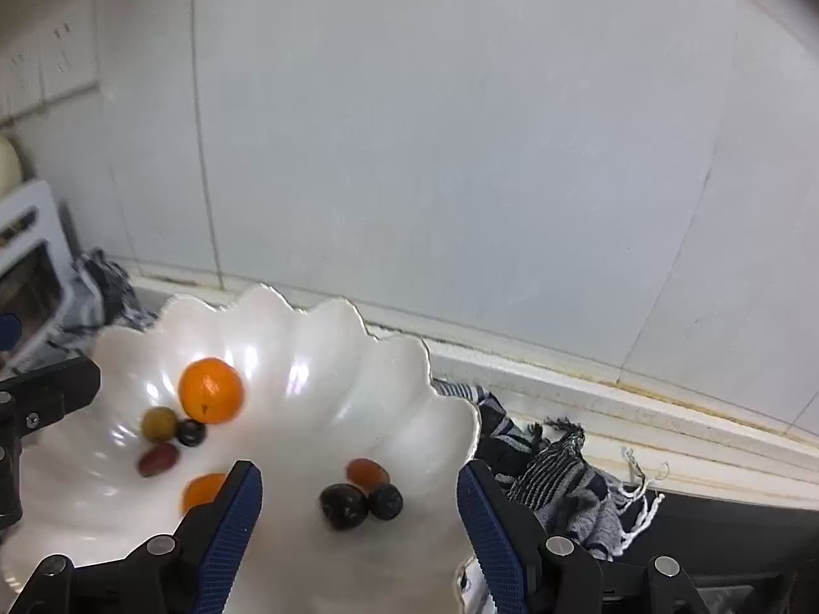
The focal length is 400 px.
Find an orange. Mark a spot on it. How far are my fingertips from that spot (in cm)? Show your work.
Where the fingertips would meet: at (363, 469), depth ~ 12.9 cm
Orange: at (209, 386), depth ~ 24.9 cm
Forward = object depth - fingertip depth = 24.9 - 12.9 = 12.0 cm
Right of the fingertips ~ -10.1 cm
Down from the fingertips ~ -1.9 cm
Distance = sqrt(forward**2 + right**2 + down**2) = sqrt(12.0**2 + (-10.1)**2 + (-1.9)**2) = 15.8 cm
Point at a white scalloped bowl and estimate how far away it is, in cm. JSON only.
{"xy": [326, 609], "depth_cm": 18.6}
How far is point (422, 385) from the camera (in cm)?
24.6
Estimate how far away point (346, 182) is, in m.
0.23
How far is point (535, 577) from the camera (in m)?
0.07
